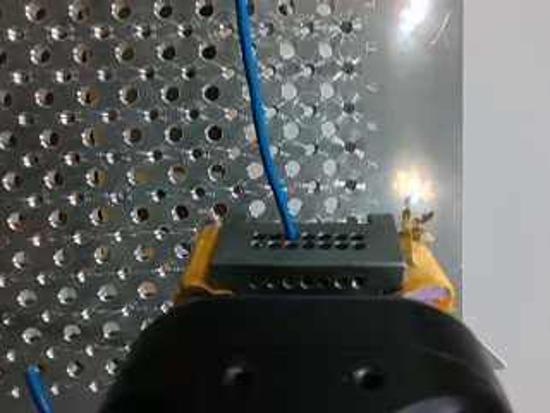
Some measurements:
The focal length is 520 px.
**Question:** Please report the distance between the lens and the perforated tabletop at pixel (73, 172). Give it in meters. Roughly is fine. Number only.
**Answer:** 0.27

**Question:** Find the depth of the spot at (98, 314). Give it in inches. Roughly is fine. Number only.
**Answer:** 11

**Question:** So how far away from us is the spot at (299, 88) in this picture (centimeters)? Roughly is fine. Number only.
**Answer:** 27

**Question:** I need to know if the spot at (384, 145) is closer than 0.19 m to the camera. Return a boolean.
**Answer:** false

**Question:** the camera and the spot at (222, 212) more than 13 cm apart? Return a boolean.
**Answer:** true

